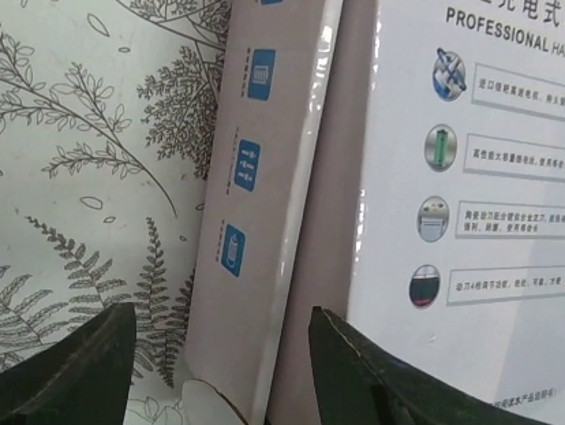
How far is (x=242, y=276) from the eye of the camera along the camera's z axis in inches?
7.08

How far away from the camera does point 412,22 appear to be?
0.15 metres

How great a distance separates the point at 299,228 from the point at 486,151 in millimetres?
62

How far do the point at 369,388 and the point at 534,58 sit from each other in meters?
0.14

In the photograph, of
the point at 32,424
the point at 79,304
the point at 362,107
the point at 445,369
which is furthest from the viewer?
the point at 79,304

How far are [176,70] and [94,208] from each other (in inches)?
2.26

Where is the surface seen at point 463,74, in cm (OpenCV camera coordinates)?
(5.1, -3.9, 16.2)

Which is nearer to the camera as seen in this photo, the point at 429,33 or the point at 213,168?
the point at 429,33

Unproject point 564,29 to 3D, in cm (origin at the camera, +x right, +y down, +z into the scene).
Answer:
(9.0, -5.8, 18.6)

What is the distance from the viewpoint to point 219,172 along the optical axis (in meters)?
0.20

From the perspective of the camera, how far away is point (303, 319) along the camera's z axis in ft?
0.52

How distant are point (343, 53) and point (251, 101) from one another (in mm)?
40

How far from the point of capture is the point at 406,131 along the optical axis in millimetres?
152

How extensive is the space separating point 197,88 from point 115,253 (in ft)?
0.22

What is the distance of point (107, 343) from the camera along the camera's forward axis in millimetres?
109

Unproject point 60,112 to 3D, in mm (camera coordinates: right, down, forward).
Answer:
(-74, -33, 174)

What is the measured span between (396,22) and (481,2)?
0.03 m

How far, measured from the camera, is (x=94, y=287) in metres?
0.20

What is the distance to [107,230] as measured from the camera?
0.632 feet

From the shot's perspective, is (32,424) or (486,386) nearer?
(32,424)

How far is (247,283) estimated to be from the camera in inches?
6.95

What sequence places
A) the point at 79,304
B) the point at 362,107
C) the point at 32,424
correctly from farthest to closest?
the point at 79,304, the point at 362,107, the point at 32,424

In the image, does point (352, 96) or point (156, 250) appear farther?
point (156, 250)
